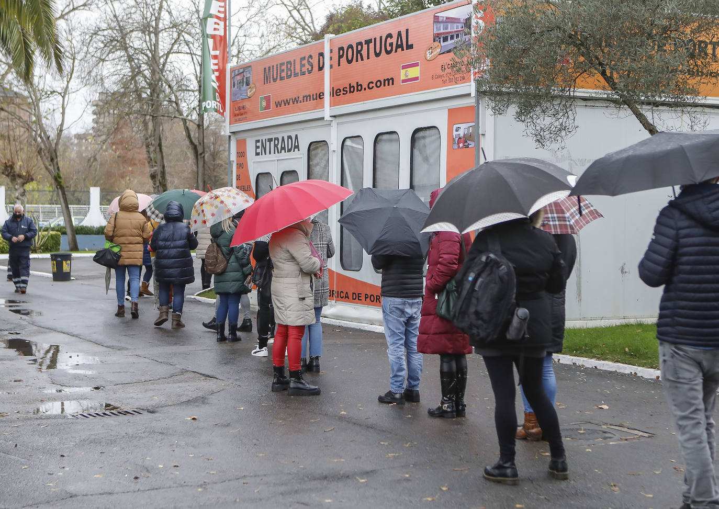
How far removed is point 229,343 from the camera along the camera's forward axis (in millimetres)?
10773

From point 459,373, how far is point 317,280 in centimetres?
251

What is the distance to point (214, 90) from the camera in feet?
54.0

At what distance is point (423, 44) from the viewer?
1144 centimetres

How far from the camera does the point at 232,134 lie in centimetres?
1570

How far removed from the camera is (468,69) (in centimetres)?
1045

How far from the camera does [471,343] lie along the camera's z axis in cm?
501

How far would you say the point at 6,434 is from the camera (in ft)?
19.9

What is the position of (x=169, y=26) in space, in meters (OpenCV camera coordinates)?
(-6.56, -7.85, 28.00)

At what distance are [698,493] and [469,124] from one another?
7151mm

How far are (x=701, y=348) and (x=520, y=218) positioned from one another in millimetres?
1266

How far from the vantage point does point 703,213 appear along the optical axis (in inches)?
165

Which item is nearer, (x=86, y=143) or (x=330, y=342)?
(x=330, y=342)

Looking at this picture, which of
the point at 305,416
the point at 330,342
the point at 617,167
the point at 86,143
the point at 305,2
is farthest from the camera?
the point at 86,143

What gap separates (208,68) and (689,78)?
33.2 ft

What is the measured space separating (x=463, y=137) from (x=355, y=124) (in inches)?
94.5

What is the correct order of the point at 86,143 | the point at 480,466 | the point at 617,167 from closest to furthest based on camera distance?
the point at 617,167, the point at 480,466, the point at 86,143

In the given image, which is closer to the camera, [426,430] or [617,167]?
[617,167]

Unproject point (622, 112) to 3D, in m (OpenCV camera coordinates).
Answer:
(3.64, -1.96, 11.23)

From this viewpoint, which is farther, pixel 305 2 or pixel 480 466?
pixel 305 2

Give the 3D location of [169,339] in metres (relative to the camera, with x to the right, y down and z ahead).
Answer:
(-2.61, 1.16, 11.12)

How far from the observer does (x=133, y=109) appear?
29.2m

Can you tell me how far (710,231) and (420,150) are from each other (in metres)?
7.68
